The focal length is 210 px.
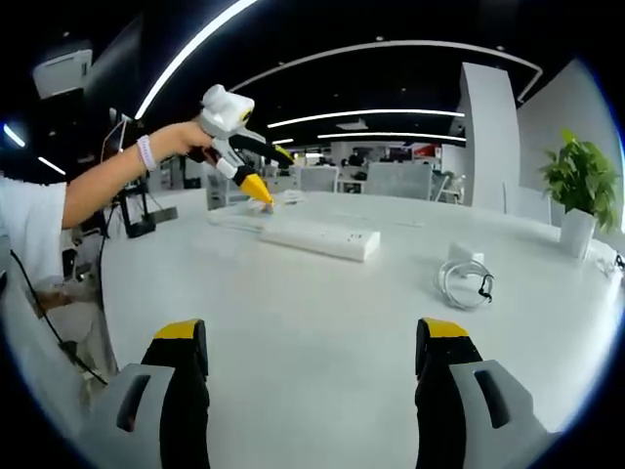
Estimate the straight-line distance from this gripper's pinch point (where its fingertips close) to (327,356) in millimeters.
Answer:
36

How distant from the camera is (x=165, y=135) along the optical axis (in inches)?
9.28

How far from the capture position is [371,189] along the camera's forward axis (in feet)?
4.36

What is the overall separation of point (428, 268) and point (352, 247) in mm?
116

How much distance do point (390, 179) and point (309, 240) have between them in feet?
3.61

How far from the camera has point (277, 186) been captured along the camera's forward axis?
9.906 feet

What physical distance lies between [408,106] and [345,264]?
14.703 feet

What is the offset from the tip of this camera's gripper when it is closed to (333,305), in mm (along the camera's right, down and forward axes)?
(10, 16, 67)

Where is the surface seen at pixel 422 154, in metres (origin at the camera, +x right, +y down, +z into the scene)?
(2.546, -1.820, 4.046)

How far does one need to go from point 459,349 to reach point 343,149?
16.458ft

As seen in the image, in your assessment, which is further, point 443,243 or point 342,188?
point 342,188

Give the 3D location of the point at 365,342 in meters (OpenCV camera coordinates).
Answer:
(0.042, 0.087, 0.144)

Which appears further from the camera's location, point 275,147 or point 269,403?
point 275,147

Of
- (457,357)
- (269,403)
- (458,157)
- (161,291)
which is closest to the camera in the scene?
(457,357)

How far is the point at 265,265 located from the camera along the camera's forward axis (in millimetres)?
281

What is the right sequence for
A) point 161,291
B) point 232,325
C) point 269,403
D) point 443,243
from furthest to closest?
point 443,243
point 161,291
point 232,325
point 269,403

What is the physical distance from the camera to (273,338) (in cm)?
15.1

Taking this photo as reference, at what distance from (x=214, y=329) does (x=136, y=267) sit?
0.24 m

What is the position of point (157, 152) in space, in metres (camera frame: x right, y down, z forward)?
(-0.241, -0.125, 0.236)

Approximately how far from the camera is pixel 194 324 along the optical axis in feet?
0.29

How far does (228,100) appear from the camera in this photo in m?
0.24

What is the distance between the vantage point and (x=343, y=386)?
106 mm

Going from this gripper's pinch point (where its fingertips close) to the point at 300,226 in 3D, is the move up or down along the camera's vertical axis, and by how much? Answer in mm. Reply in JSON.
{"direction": "up", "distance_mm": 68}

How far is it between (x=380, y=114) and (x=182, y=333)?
5.07 meters

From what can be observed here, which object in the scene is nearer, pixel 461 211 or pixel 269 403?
pixel 269 403

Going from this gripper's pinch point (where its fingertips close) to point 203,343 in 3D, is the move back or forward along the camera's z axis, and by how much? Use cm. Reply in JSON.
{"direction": "back", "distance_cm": 4.2}

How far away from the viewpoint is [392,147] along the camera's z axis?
4.22 meters
